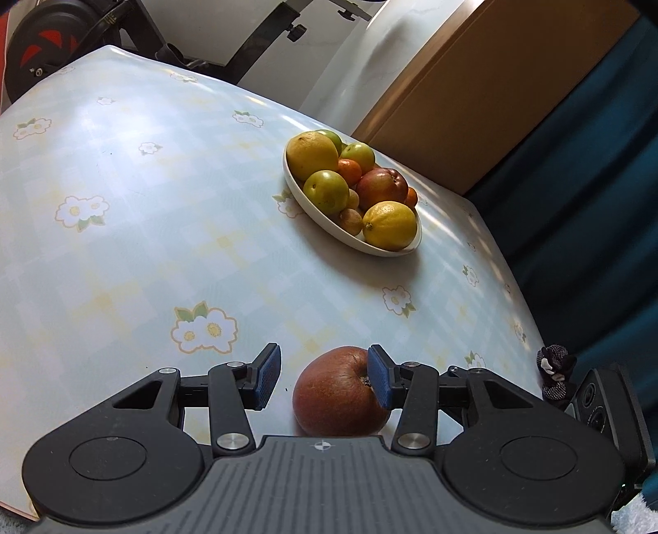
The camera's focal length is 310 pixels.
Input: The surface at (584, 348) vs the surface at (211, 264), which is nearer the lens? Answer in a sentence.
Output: Looking at the surface at (584, 348) and the surface at (211, 264), the camera sits closer to the surface at (211, 264).
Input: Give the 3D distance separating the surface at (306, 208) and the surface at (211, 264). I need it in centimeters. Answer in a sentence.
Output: The direct distance between the surface at (306, 208) and the surface at (211, 264) works out to 11.0 centimetres.
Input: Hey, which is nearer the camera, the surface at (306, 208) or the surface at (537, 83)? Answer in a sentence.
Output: Looking at the surface at (306, 208) and the surface at (537, 83), the camera sits closer to the surface at (306, 208).
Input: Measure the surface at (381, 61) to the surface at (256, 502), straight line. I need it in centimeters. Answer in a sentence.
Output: Going straight from the surface at (381, 61) to the surface at (256, 502) covers 79.6 centimetres.
